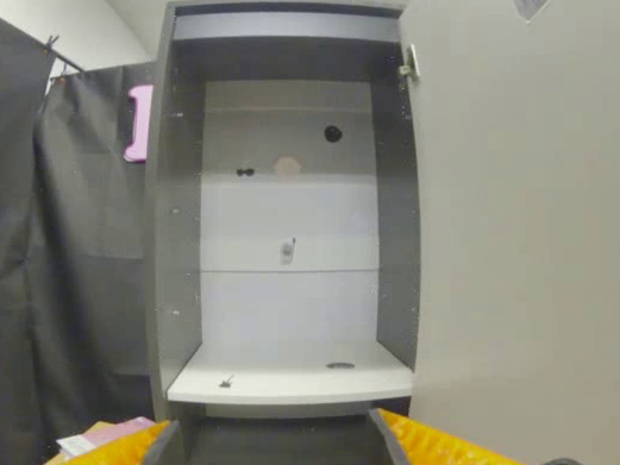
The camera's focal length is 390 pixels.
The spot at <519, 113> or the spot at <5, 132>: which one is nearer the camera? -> The spot at <519, 113> is nearer the lens.
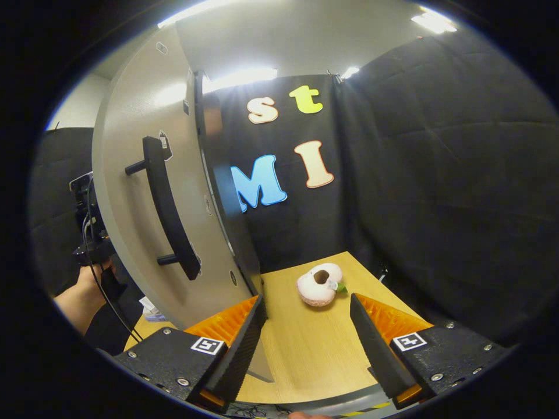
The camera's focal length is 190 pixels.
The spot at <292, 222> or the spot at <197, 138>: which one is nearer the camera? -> The spot at <197, 138> is nearer the lens.
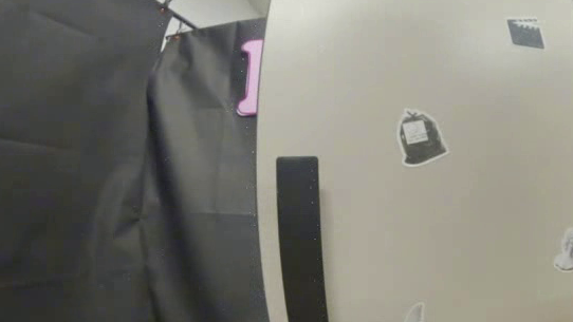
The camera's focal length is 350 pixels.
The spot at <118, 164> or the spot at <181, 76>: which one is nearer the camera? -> The spot at <118, 164> is nearer the lens.
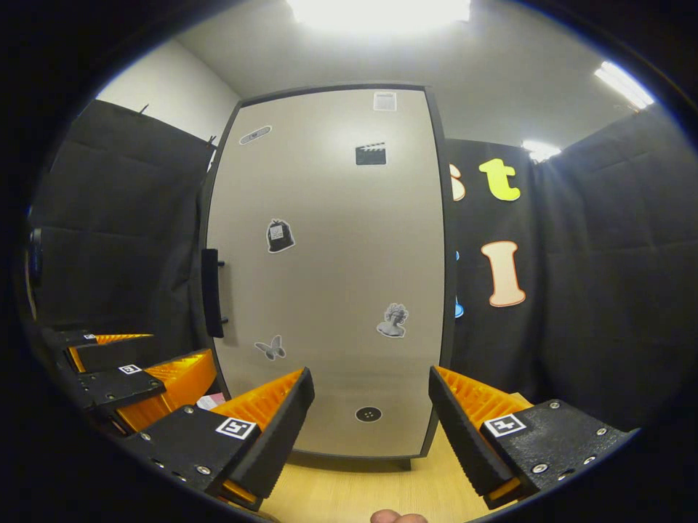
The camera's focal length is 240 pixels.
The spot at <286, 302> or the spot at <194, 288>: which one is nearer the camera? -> The spot at <286, 302> is nearer the lens.
